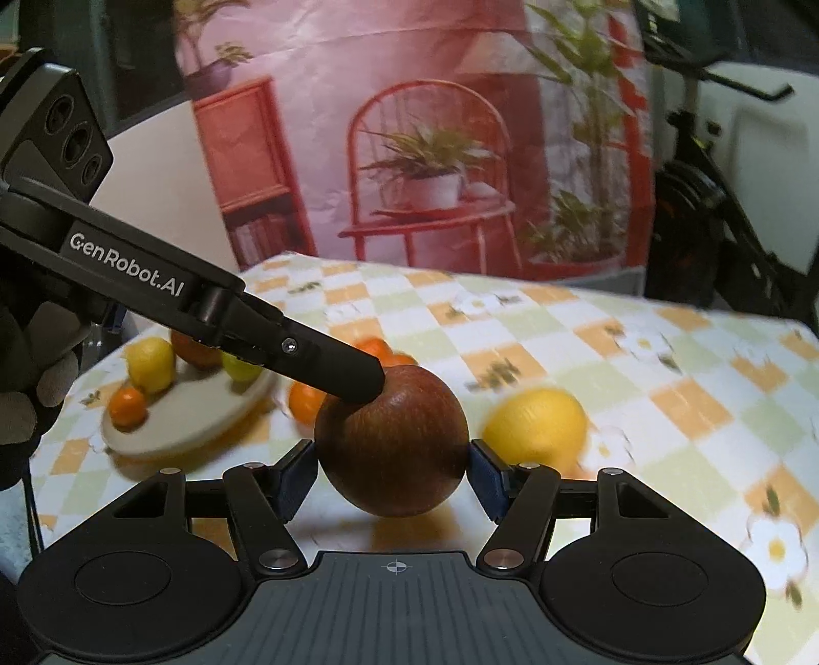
Prompt: On a slide of this picture viewed from its printed side, which way from the small orange @ (126,405) is the lemon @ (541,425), left or right?
Response: right

Prompt: Listing the small orange @ (126,405) and the lemon by position from left to right, someone accidentally reversed the order. Which ended up first, the lemon or the small orange @ (126,405)?
Response: the lemon

Prompt: Would the beige plate @ (203,405) get closer to the centre if the camera's view shifted left?
Response: yes

